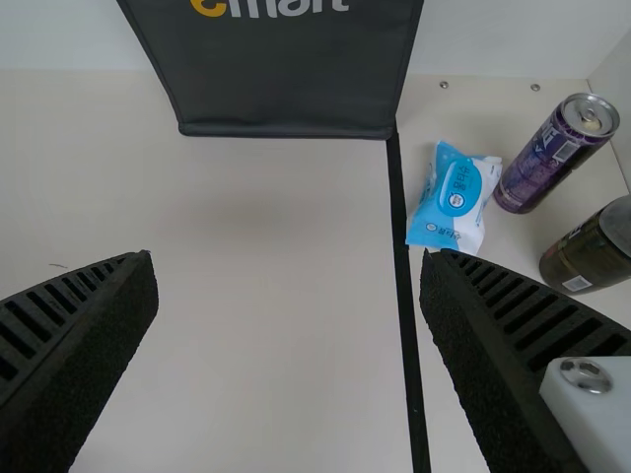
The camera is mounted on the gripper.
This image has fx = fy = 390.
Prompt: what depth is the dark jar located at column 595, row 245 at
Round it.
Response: 37 cm

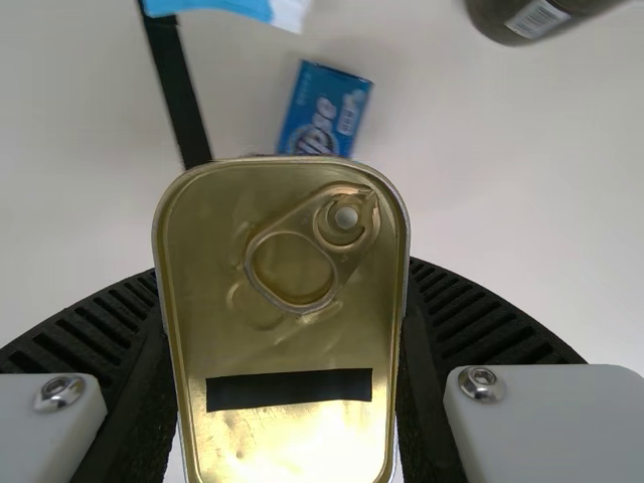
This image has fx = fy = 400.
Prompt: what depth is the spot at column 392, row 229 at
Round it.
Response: 9 cm

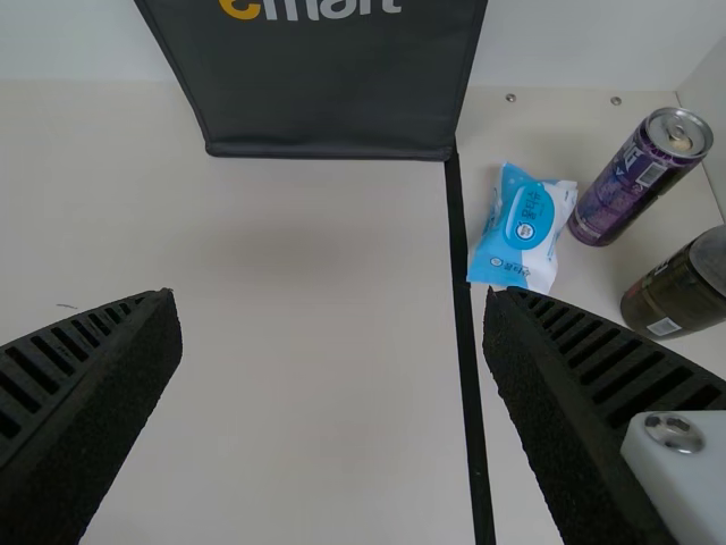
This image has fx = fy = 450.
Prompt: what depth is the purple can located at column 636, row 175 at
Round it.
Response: 39 cm

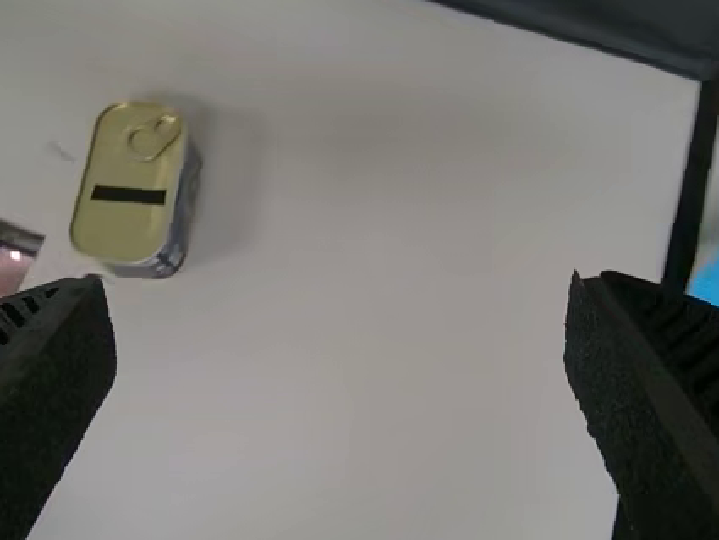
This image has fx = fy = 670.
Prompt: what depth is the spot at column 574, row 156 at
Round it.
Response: 45 cm

